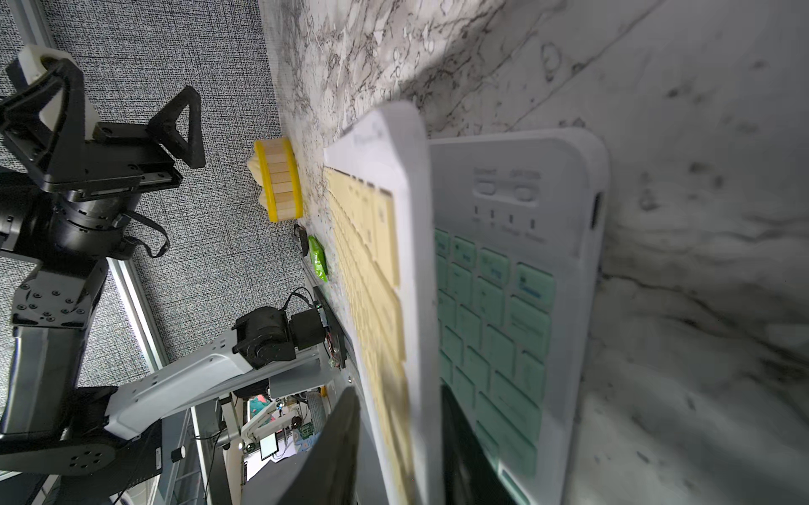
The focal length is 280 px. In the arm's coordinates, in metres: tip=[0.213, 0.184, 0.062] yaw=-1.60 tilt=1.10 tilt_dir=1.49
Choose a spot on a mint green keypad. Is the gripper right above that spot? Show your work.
Mint green keypad: at (495, 293)
Where the gripper would land: (507, 354)
Offset right in the picture ≈ -0.011 m
Offset up in the picture ≈ 0.022 m
Picture right, in the arm's axes = (cos(yaw), sin(yaw)) = (cos(-1.60), sin(-1.60)) = (-0.029, -1.000)
Picture up, in the arm's axes = (-sin(yaw), cos(yaw)) = (1.000, -0.029)
Move = offset right × picture right + offset up × picture up = -0.011 × (-0.029, -1.000) + 0.022 × (1.000, -0.029) = (0.022, 0.010) m
Goal = tip + move = (0.213, 0.184) + (0.022, 0.010) = (0.235, 0.194) m
Length of the move = √(0.022² + 0.010²) = 0.024 m
Lined up (within 0.02 m)? 0.024 ≥ 0.02, so no
